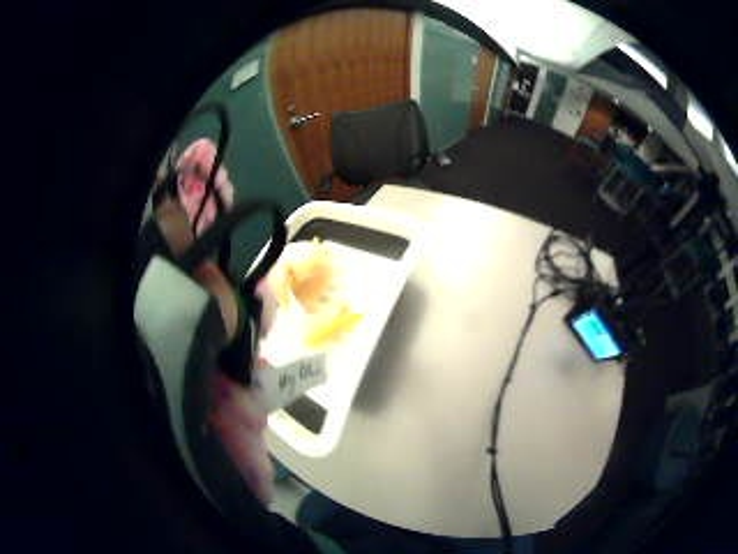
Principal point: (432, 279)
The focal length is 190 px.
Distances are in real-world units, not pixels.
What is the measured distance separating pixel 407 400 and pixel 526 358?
0.756 ft

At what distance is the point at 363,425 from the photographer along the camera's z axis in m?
0.249

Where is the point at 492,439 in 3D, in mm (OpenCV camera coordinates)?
(100, 270, 232)

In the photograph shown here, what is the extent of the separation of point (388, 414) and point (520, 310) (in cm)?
31.9

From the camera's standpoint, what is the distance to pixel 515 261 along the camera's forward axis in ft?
1.388

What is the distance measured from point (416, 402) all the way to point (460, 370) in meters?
0.095

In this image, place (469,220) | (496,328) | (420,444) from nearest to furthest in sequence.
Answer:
(420,444)
(496,328)
(469,220)

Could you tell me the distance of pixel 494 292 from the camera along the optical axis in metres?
0.384

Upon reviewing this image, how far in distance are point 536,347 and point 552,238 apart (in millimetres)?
293

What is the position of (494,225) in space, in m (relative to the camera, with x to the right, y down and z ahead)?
(0.170, -0.148, 0.488)

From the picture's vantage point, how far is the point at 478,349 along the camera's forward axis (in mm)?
323

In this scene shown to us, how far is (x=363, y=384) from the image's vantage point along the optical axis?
0.946 ft

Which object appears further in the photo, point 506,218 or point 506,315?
point 506,218

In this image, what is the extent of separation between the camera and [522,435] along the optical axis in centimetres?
23.3

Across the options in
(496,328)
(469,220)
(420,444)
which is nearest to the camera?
(420,444)

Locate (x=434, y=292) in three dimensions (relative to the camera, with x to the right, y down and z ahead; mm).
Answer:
(4, 26, 387)

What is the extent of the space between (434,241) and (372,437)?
0.439m

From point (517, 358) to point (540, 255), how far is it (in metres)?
0.260

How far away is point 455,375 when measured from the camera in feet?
0.988

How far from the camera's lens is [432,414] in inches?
10.44

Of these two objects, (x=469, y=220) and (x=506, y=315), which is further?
(x=469, y=220)

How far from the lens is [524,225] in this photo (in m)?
0.489
